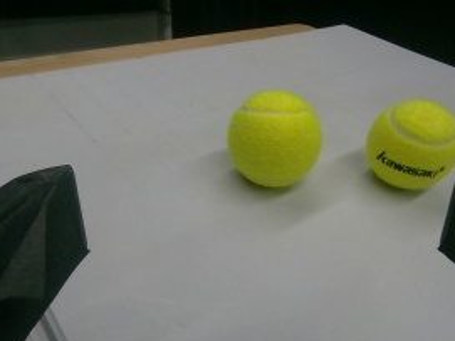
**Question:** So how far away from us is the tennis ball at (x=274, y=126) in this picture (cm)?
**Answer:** The tennis ball at (x=274, y=126) sits 22.6 cm from the camera.

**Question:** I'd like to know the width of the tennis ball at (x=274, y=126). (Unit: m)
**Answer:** For the tennis ball at (x=274, y=126), the width is 0.062 m.

